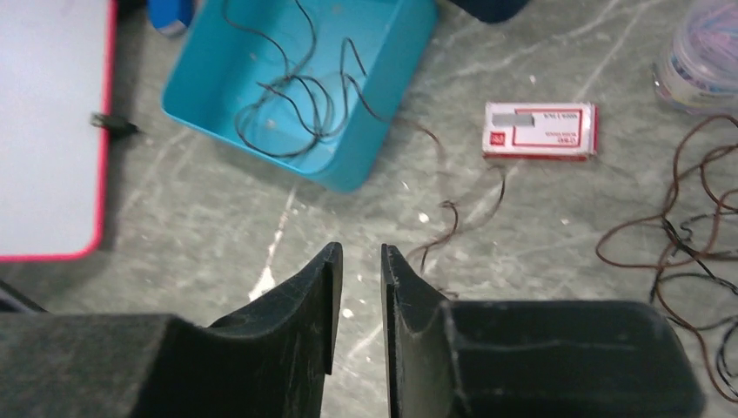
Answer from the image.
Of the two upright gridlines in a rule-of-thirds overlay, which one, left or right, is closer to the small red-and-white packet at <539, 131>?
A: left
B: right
B
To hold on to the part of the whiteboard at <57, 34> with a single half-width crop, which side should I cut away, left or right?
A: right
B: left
A
